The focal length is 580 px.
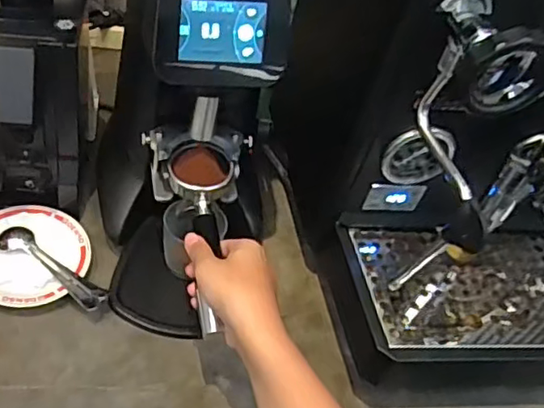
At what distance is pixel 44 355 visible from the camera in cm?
54.5

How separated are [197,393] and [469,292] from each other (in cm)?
29.4

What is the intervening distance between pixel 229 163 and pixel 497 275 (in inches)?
11.65

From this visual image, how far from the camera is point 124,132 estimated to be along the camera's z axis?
64.6 centimetres

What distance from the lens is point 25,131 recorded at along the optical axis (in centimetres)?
58.8

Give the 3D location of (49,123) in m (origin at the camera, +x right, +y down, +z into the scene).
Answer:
(-0.238, -0.088, 0.594)

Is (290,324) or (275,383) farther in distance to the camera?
(290,324)

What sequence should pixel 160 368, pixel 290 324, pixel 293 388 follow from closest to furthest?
pixel 293 388, pixel 160 368, pixel 290 324

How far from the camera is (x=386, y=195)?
624mm

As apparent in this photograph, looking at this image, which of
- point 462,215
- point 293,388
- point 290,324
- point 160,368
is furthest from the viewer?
point 290,324

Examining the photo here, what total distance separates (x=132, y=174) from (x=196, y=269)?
19.7 centimetres

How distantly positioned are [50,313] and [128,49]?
0.293 metres

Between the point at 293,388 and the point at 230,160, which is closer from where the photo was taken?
the point at 293,388

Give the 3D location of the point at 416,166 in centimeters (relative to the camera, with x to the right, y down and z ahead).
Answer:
(13.2, -3.4, 59.5)

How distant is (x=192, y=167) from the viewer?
58.5cm

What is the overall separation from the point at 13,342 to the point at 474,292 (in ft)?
1.550

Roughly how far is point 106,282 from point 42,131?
0.591 feet

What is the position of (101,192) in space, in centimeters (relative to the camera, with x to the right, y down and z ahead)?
(-20.3, -1.4, 66.5)

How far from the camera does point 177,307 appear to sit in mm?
620

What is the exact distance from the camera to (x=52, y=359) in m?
0.545

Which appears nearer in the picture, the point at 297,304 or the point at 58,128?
the point at 58,128

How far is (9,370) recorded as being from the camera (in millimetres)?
526

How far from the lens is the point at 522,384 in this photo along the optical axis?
0.652m
